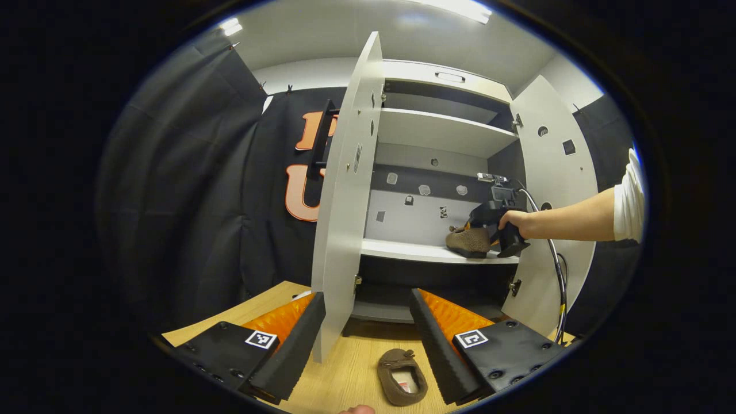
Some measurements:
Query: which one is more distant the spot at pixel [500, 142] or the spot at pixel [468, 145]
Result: the spot at pixel [468, 145]
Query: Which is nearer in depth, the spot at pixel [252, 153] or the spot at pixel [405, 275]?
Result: the spot at pixel [405, 275]
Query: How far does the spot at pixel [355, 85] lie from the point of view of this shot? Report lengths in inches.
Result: 8.4 inches
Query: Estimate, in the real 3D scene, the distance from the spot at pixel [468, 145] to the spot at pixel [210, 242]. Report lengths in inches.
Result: 52.7 inches
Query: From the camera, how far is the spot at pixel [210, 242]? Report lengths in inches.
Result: 25.2 inches
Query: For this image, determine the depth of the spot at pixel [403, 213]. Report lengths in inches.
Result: 31.7 inches
